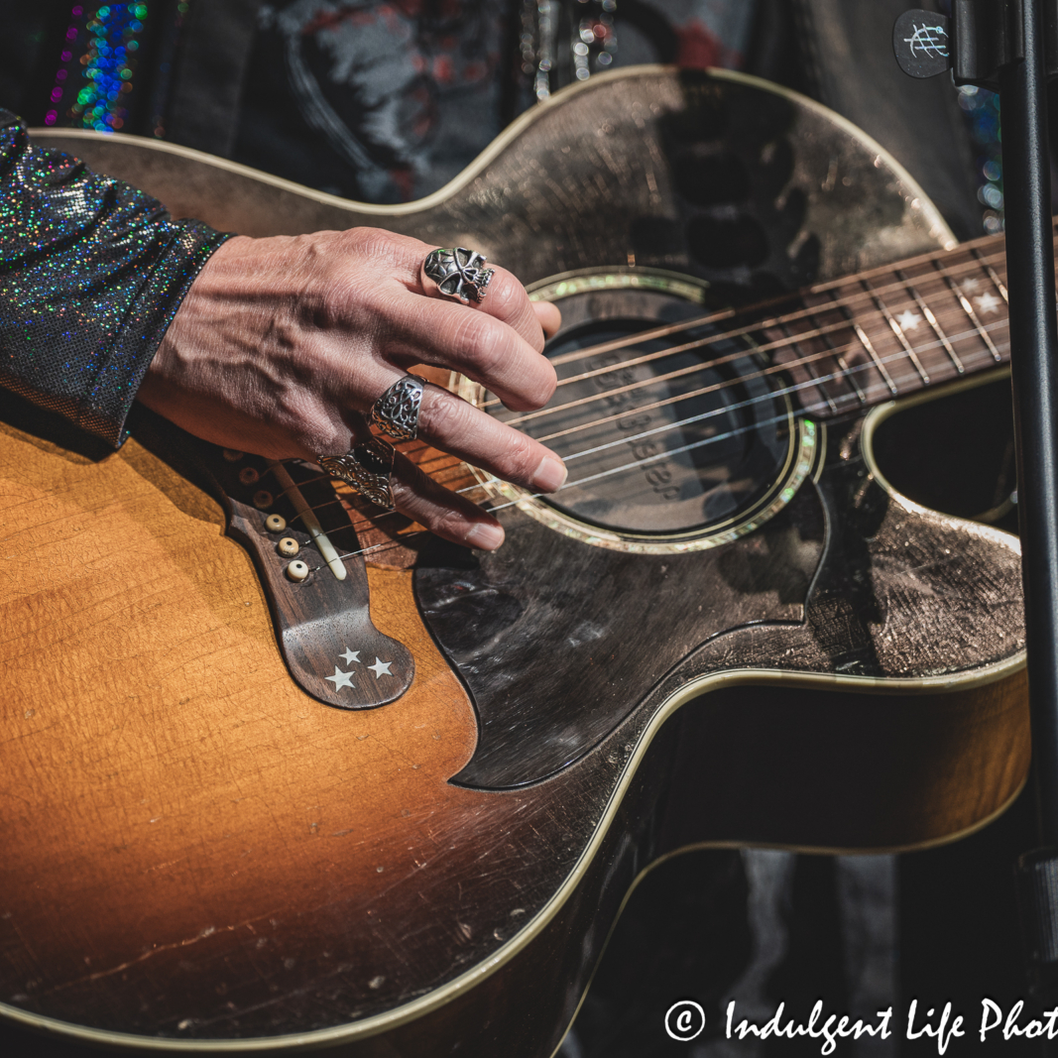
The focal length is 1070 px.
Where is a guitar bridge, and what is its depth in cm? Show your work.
Pixel: (308, 581)
Edges: (181, 431), (381, 705)
Apparent size = √((381 - 181)² + (705 - 431)²) = 339 px
Physical size ≈ 12.4 cm
Distance from the camera = focal length · physical size / apparent size = 1070 · 12.4 / 339 = 39.1 cm
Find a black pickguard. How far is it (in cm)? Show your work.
Pixel: (597, 629)
Edges: (464, 679), (825, 536)
Apparent size = √((825 - 464)² + (679 - 536)²) = 388 px
Physical size ≈ 14.9 cm
Distance from the camera = focal length · physical size / apparent size = 1070 · 14.9 / 388 = 41.1 cm
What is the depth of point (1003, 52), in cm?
32.4
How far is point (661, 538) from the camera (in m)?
0.44
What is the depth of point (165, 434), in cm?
41.9
